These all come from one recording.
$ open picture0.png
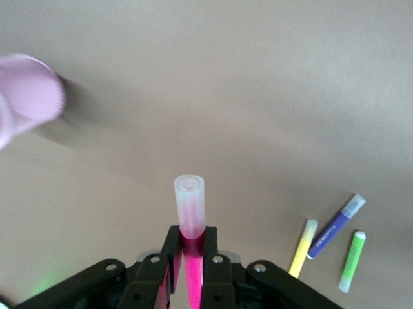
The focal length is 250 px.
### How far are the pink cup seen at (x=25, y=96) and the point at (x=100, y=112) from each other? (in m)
0.080 m

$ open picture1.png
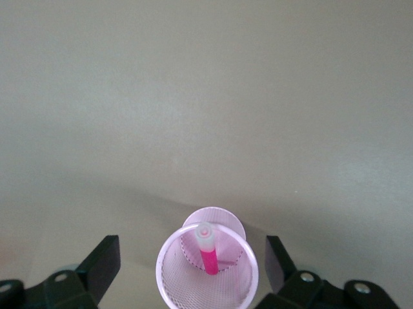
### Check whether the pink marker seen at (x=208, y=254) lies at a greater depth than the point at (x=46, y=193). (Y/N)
N

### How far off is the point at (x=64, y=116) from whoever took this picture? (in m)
0.324 m

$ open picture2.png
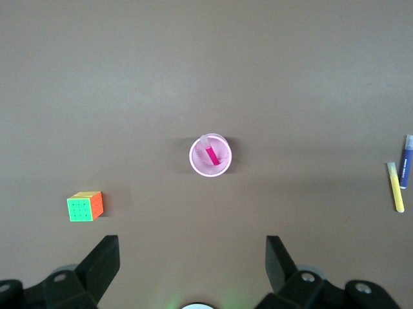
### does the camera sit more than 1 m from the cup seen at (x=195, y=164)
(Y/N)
N

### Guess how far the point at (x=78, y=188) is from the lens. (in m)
0.666 m

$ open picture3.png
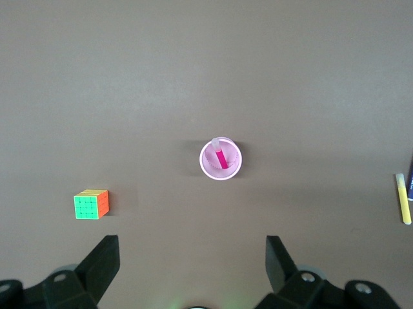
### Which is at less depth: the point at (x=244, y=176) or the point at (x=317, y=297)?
The point at (x=317, y=297)

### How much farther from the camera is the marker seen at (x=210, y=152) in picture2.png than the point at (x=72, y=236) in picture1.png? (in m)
0.237 m

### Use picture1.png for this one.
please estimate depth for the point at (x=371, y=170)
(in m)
0.296 m

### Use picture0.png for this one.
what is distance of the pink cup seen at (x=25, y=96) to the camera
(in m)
0.266 m

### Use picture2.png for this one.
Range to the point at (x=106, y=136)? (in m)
0.638 m

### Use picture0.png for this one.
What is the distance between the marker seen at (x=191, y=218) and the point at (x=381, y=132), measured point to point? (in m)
0.304 m

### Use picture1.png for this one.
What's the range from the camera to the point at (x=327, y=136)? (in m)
0.301 m

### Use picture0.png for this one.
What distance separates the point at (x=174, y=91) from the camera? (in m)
0.309 m

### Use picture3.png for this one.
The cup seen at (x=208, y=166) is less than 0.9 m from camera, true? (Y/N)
Y

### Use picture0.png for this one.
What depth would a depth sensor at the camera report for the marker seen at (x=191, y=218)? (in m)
0.138 m

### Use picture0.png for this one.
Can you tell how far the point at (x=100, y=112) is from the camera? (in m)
0.324 m

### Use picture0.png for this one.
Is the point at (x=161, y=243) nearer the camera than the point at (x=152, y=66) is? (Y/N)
N

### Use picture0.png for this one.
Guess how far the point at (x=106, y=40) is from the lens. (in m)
0.287 m

